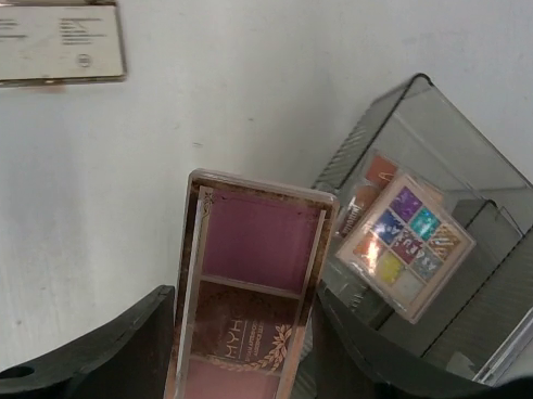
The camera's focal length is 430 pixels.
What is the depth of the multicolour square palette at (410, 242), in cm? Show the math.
Physical span ≈ 7.1 cm
Opposite edges: (373, 289), (440, 206)
Span in the image = √((440 - 373)² + (289 - 206)²) = 107 px
Distance = focal length × physical span / span in the image = 430 × 7.1 / 107 = 28.5 cm
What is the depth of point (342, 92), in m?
0.335
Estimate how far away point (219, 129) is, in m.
0.315
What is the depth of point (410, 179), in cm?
27.3
